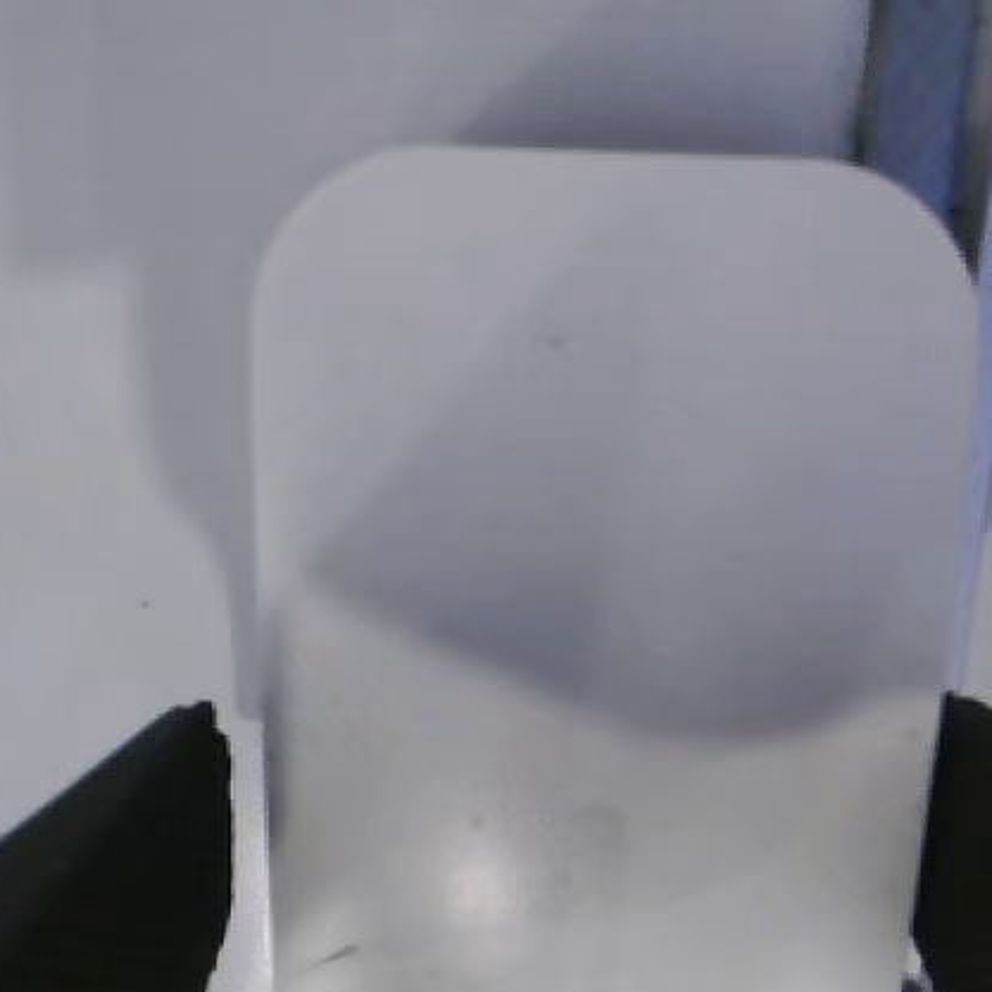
Q1. In the wrist view, how should the gripper be shifted to sit in line with the white eraser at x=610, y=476?
1) right 0.4 centimetres and down 3.5 centimetres
2) right 0.4 centimetres and up 3.5 centimetres
A1. 2)

Q2. Shift needed to aim at the frame strip, excluding any forward motion?
1) right 3.6 centimetres and up 6.6 centimetres
2) left 3.6 centimetres and up 6.6 centimetres
3) left 3.6 centimetres and down 6.6 centimetres
4) right 3.6 centimetres and down 6.6 centimetres
A2. 1)

Q3. would 5.2 centimetres of forward travel leave the gripper short of the frame strip
1) Yes
2) No
A3. 2)

